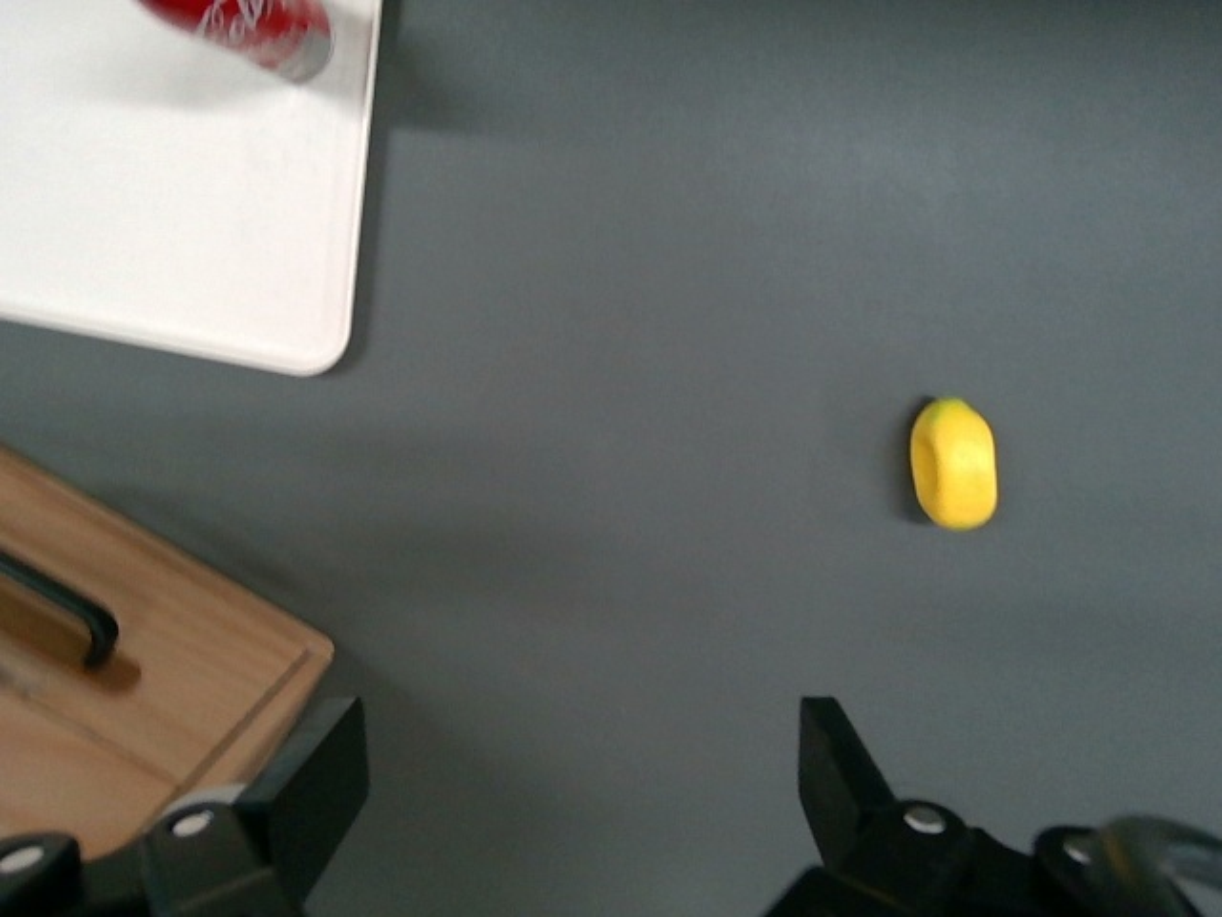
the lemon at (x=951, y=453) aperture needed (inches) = 2.0
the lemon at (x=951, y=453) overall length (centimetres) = 8.2
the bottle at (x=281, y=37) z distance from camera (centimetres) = 39.0
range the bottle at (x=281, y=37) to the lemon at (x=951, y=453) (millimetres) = 446
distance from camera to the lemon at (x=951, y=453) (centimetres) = 44.5
